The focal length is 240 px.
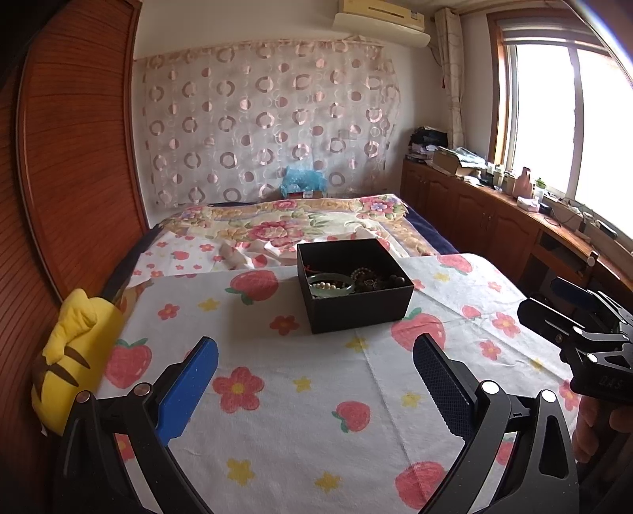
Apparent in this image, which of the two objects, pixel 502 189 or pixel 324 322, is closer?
pixel 324 322

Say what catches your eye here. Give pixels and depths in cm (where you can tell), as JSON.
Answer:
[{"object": "yellow plush toy", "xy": [75, 356]}, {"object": "strawberry-print cloth", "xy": [300, 395], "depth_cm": 21.9}, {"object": "floral blanket", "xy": [300, 225], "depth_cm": 122.0}, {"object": "pale green bangle", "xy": [331, 285]}, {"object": "wooden wardrobe", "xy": [71, 166]}, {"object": "black open box", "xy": [356, 304], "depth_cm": 27.3}]

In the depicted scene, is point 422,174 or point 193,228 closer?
point 193,228

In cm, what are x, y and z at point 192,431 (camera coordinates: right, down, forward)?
(-11.8, 15.5, 17.2)

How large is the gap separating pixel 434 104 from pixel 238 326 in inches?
101.91

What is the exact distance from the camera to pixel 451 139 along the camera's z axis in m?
1.69

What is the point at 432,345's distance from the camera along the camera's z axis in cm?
9.3

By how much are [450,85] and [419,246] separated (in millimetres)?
1698

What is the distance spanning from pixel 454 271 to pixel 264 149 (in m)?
1.89

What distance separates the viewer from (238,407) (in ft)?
0.66

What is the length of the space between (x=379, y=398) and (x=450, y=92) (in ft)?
7.73

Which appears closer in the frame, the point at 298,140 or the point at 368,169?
the point at 298,140

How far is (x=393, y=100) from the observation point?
1734 millimetres

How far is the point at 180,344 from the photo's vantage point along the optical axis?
0.855 feet

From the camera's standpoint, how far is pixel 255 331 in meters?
0.29

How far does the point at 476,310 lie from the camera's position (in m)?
0.32

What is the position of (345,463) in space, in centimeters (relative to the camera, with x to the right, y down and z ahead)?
(2.5, 16.7, 15.9)

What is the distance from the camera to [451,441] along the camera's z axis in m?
0.16
